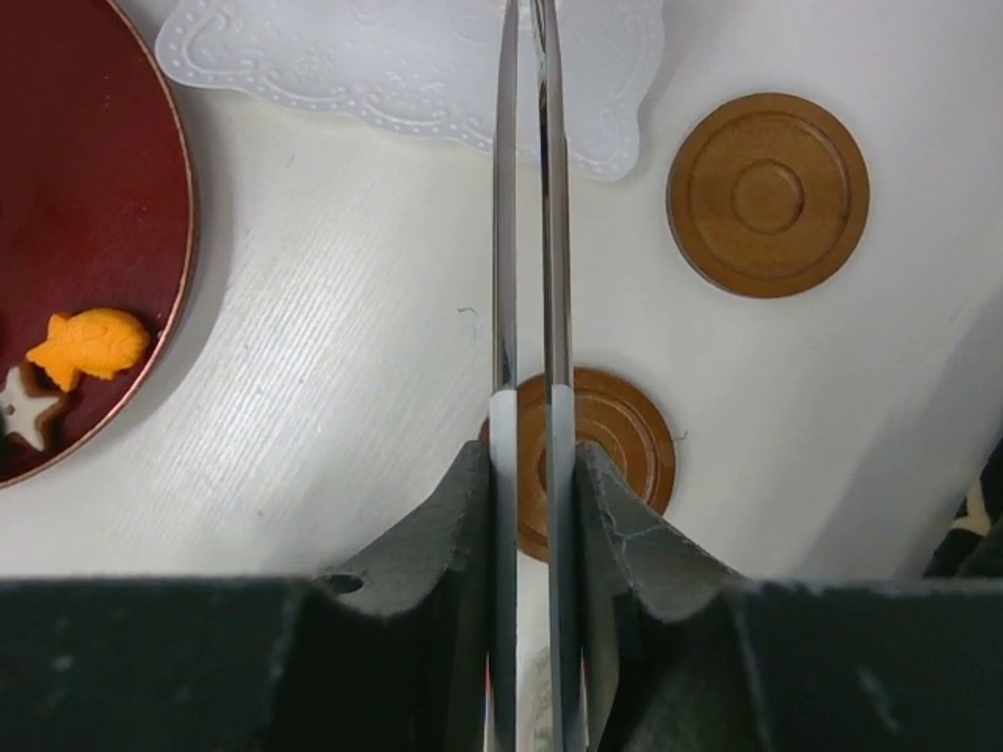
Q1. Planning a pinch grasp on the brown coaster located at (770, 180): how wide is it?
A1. I'd say 11cm.

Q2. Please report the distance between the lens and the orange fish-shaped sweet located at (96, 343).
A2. The orange fish-shaped sweet located at (96, 343) sits about 34cm away.

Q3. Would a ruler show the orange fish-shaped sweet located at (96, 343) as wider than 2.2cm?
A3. Yep.

